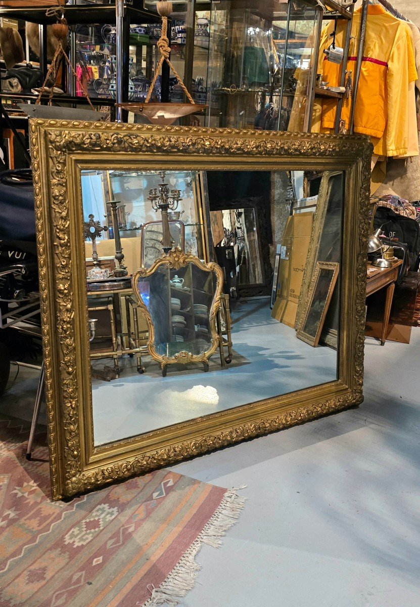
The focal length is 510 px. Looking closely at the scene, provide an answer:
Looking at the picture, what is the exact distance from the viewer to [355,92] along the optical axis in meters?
4.17

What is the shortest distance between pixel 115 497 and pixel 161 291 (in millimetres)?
812

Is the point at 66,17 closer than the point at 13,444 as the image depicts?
No

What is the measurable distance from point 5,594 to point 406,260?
11.3 feet

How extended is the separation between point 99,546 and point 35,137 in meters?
1.34

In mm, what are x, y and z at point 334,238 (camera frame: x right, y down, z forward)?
(603, -315, 2477)

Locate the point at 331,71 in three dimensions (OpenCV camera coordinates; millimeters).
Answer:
(983, -1882, 4141)

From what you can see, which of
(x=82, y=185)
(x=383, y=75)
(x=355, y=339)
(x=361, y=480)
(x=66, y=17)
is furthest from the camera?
(x=383, y=75)

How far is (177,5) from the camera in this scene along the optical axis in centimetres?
365

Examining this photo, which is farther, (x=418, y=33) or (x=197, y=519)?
(x=418, y=33)

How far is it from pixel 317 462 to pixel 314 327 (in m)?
0.64

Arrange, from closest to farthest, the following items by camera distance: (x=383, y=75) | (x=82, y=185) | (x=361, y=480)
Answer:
(x=82, y=185)
(x=361, y=480)
(x=383, y=75)

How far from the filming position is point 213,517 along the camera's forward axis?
1.82 meters

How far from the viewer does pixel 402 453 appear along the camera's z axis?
2.28 meters

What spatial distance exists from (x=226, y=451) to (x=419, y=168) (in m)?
3.67

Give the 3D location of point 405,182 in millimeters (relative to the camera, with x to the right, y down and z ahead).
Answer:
(1840, -1142, 4820)

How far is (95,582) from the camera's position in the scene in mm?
1532

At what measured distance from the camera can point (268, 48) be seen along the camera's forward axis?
11.1 ft

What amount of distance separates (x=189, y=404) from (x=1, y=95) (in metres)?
2.16

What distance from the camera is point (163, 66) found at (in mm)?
3359

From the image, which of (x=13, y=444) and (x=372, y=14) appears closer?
(x=13, y=444)

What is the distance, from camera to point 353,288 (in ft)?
8.35

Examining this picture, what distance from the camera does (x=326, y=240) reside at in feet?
8.08
